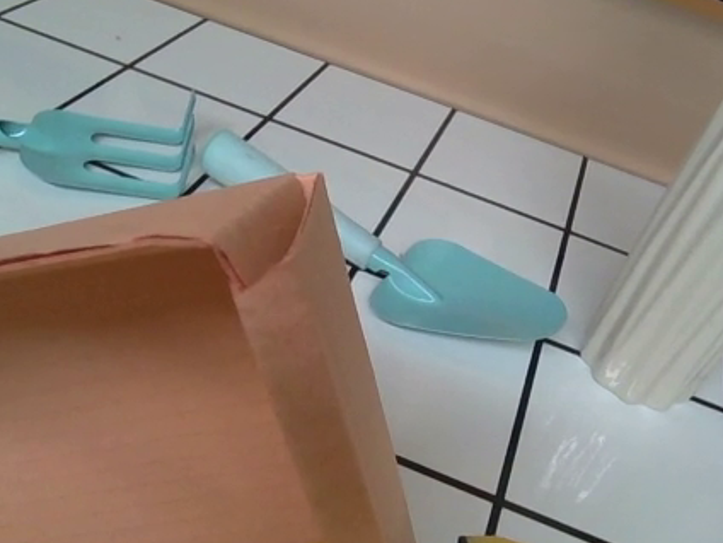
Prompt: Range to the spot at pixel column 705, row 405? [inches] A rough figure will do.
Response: 12 in

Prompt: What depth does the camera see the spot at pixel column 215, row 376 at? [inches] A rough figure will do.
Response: 4 in

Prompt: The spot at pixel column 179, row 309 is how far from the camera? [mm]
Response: 103 mm

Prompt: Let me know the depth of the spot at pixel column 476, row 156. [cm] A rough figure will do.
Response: 45 cm

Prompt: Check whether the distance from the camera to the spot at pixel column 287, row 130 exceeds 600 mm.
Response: nope

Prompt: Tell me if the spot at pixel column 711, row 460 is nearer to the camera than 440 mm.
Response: yep

